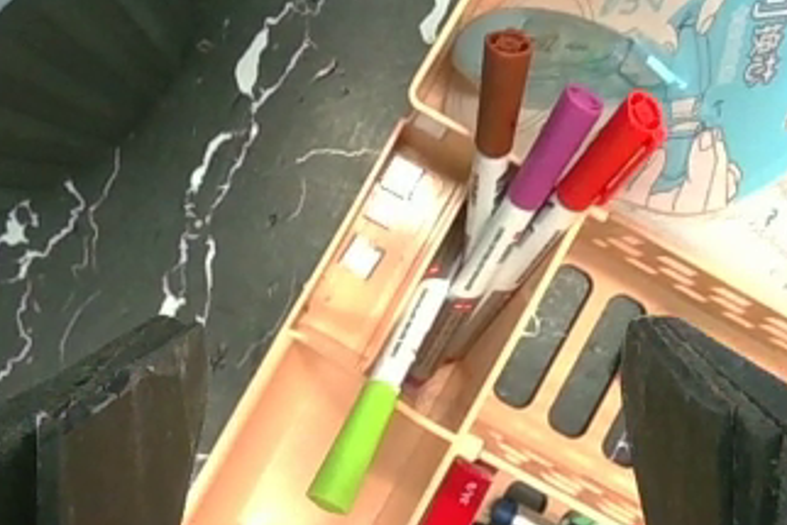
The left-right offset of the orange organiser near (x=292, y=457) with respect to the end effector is 4 centimetres left.
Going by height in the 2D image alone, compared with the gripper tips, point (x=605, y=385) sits lower.
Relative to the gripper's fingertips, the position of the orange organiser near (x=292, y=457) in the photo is lower.
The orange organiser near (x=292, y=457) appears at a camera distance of 34 centimetres.
